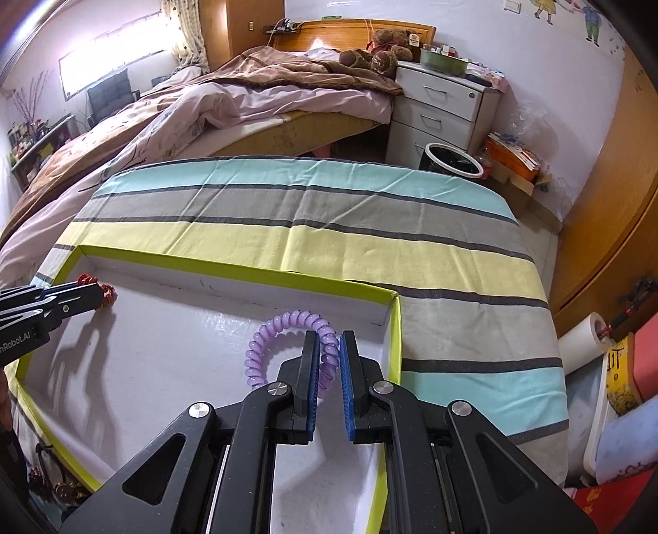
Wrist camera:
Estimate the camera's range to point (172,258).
That's 14.1 centimeters.
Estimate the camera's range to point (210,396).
That's 11.8 centimeters.
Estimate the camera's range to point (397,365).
That's 10.2 centimeters.
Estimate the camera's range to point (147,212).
That's 21.9 centimeters.
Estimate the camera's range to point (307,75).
That's 78.9 centimeters.
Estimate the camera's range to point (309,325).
That's 13.9 centimeters.
